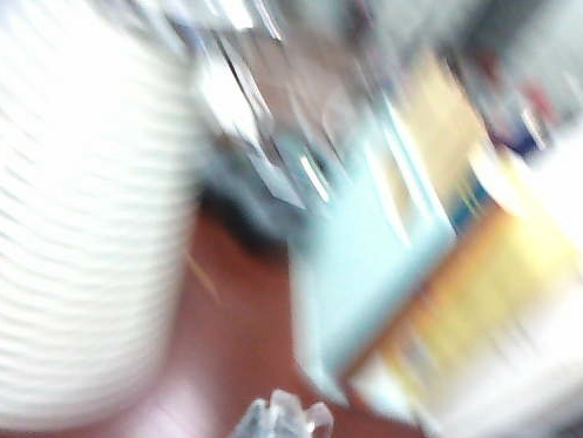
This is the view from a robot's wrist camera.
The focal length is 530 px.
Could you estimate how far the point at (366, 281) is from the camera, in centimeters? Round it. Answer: about 41 cm
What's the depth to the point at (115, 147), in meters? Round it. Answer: about 0.25 m
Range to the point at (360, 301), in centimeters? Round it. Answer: about 41 cm
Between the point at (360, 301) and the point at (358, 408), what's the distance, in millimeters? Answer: about 92 mm
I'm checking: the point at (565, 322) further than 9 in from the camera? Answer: yes
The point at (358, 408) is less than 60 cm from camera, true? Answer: yes
